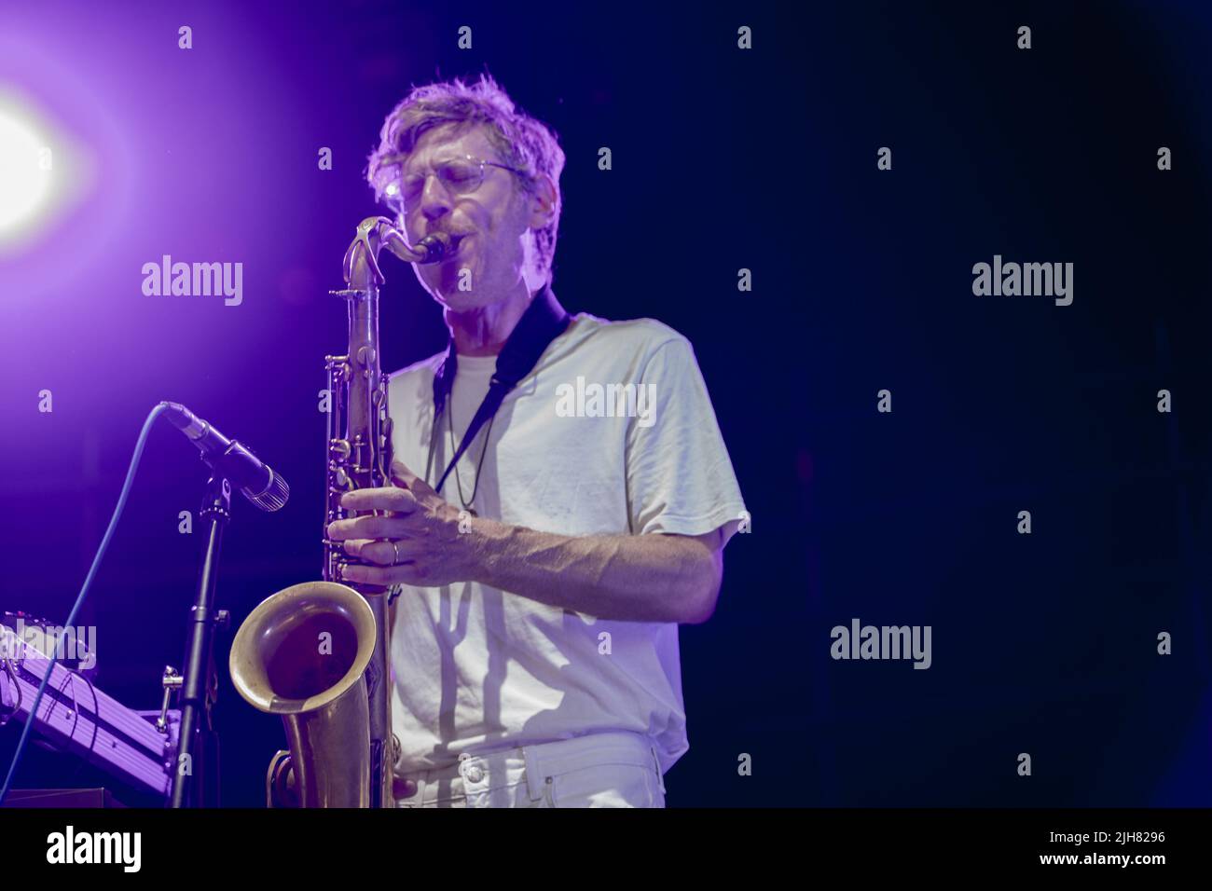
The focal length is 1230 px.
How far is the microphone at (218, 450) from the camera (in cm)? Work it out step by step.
Edges: (162, 404), (286, 503)
Real size across the view ≈ 34.7 cm
Apparent size = √((286 − 162)² + (503 − 404)²) = 159 px
Depth = focal length × real size ÷ apparent size = 1230 × 34.7 ÷ 159 = 268.4 cm
